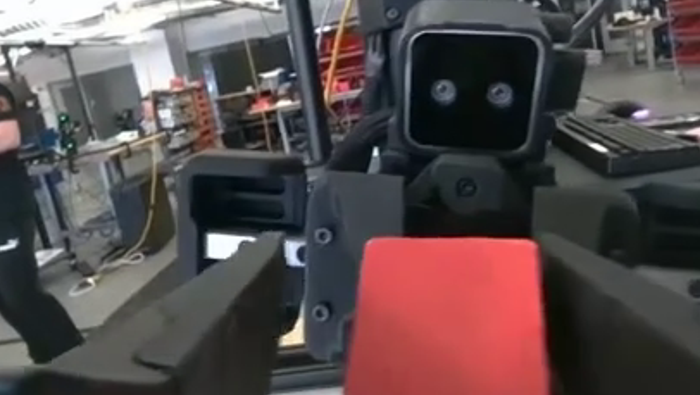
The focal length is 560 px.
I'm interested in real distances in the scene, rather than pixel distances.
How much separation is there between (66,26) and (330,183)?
17.514 feet

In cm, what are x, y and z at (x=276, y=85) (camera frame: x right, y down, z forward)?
(-69.2, -106.3, 523.7)

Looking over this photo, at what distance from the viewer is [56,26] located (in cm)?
467.1

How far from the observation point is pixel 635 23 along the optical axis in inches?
189.06

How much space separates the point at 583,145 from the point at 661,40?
4658 millimetres

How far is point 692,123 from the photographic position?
41.16 inches

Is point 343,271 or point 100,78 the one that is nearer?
point 343,271

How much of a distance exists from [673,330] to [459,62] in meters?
0.123

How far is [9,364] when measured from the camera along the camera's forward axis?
9.480 ft

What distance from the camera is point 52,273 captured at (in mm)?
4237

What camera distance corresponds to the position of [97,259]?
13.793ft

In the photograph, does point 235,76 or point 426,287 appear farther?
point 235,76

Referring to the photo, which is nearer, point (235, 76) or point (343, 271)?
point (343, 271)

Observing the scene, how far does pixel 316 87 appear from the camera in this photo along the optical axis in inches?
40.77

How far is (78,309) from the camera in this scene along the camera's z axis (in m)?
3.469

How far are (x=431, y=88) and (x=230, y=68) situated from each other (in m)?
5.217

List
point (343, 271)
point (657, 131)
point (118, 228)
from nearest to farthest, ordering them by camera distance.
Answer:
point (343, 271) < point (657, 131) < point (118, 228)

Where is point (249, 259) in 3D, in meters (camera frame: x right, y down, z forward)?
(-0.016, 0.010, 0.092)

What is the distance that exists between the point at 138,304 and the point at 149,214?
1089 millimetres

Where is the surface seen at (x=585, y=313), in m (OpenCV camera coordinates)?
(0.036, 0.017, 0.085)

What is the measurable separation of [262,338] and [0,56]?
5534 millimetres

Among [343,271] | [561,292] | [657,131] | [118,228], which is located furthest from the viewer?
[118,228]

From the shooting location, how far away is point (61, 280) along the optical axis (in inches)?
158.80
